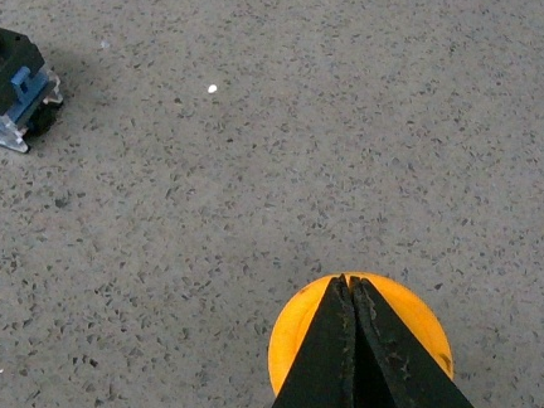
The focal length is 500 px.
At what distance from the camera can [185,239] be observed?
0.194 metres

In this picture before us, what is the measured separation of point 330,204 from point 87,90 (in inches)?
4.70

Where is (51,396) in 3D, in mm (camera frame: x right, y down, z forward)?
(-72, 62, 167)

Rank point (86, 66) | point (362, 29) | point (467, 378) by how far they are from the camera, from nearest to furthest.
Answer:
1. point (467, 378)
2. point (86, 66)
3. point (362, 29)

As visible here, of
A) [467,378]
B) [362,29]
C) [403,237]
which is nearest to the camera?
[467,378]

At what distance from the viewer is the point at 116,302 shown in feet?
0.596

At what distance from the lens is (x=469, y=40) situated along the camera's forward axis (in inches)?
9.99

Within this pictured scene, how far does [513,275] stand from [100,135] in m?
0.178

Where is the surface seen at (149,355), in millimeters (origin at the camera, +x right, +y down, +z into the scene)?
(-42, 52, 174)

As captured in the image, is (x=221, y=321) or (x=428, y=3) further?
(x=428, y=3)

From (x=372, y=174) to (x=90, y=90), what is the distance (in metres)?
0.130

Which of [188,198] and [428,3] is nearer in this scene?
[188,198]

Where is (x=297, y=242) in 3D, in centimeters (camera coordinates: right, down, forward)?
(1.0, 1.5, 19.6)

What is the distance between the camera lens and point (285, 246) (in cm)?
19.5

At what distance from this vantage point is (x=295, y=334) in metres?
0.105

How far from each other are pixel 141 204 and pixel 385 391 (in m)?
0.149

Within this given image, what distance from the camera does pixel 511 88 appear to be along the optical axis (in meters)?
0.241

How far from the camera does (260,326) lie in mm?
181

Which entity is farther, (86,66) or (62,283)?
(86,66)

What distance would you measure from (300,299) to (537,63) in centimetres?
21.2

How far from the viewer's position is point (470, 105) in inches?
9.22

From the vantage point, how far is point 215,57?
238mm

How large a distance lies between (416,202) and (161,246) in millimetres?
104
